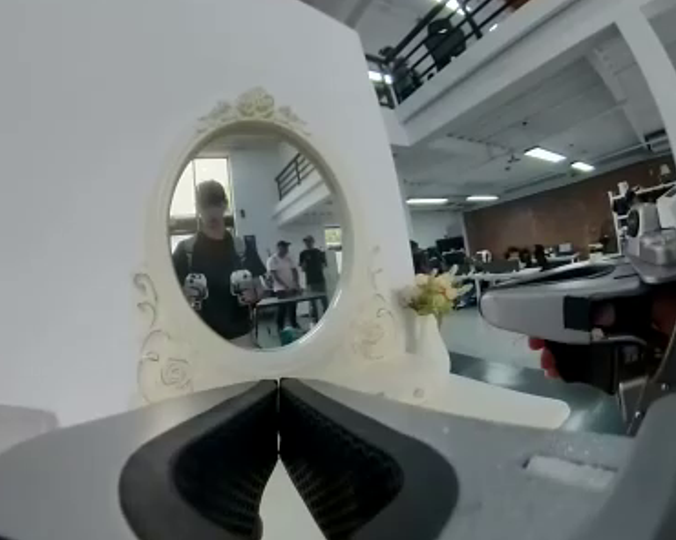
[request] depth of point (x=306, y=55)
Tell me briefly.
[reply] The depth is 0.744 m.
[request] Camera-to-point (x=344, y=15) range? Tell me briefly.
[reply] Roughly 3.456 m from the viewpoint.
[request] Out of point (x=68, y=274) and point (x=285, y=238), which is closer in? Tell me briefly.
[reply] Point (x=68, y=274) is closer to the camera.
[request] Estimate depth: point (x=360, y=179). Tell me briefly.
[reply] Looks like 0.798 m.
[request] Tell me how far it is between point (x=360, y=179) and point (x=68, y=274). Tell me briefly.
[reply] About 0.795 m, straight-line.
